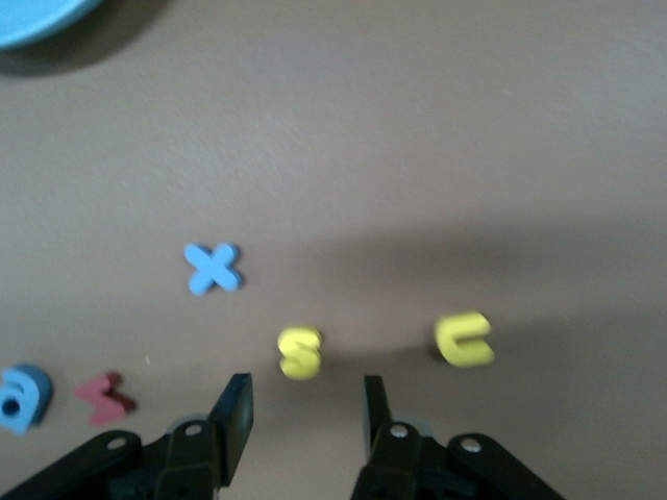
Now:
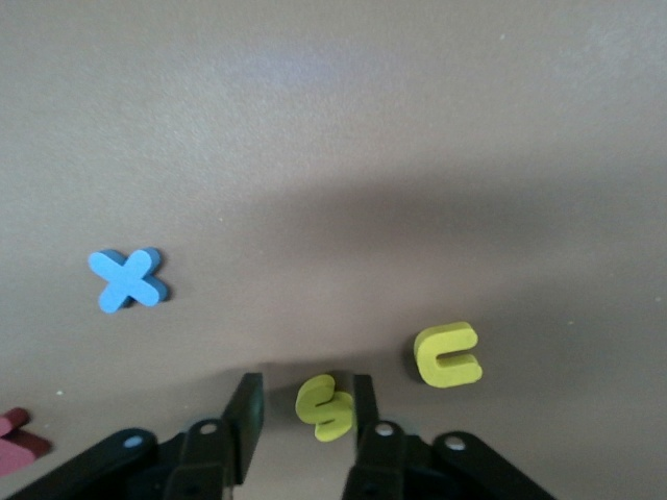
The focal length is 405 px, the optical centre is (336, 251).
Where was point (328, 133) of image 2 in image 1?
[374, 160]
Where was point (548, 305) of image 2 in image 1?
[546, 301]
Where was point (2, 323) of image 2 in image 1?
[109, 300]
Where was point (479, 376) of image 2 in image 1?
[492, 359]
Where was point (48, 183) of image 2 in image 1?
[156, 191]
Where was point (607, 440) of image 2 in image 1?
[597, 419]
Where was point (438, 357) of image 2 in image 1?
[456, 341]
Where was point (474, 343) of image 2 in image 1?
[487, 331]
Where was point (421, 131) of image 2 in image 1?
[446, 160]
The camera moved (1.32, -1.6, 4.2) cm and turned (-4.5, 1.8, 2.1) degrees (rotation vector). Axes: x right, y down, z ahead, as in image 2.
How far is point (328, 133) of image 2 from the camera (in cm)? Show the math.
In image 1: (374, 160)
Lens distortion: small
Corrected for the turn = (374, 160) rotated by (4.5, -1.8, -2.1) degrees = (358, 125)
Shift in x = 358 - 328 = 30 px
Pixels from centre = 358 - 336 = 22 px
Depth = (focal length · move right - pixels from centre · move ahead) / shift = (405 · 1.32 - 22 · 4.2) / 30 = (534.6 - 92.4) / 30 = 442.2 / 30 = 14.7 cm
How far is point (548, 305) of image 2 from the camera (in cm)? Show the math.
In image 1: (546, 301)
Lens distortion: small
Corrected for the turn = (546, 301) rotated by (4.5, -1.8, -2.1) degrees = (530, 261)
Shift in y = 261 - 305 = -44 px
Pixels from centre = 261 - 251 = 10 px
Depth = (focal length · move down - pixels from centre · move ahead) / shift = (405 · (-1.6) - 10 · 4.2) / (-44) = (-648 - 42) / (-44) = -690 / (-44) = 15.7 cm
